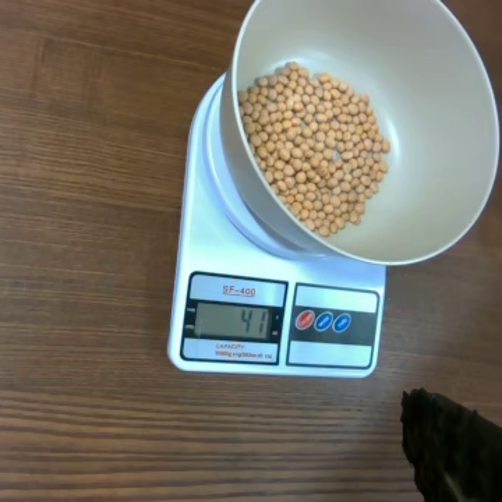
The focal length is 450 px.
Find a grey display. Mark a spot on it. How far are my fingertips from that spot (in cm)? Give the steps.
Where the fingertips would meet: pixel (201, 412), depth: about 9.5 cm
Grey display: pixel (233, 321), depth: about 28.8 cm
Ahead = object depth - fingertip depth = 28.8 - 9.5 = 19.3 cm
Right of the fingertips: about 1.8 cm
Down from the fingertips: about 1.0 cm
Distance = sqrt(ahead^2 + right^2 + down^2) = sqrt(19.3^2 + 1.8^2 + 1.0^2) = 19.4 cm
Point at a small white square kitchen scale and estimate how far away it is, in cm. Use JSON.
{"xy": [276, 304], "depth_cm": 29.6}
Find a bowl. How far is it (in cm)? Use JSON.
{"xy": [393, 46], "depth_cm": 28.6}
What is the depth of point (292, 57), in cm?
28.9
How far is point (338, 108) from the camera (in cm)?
28.4
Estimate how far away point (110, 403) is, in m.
0.277
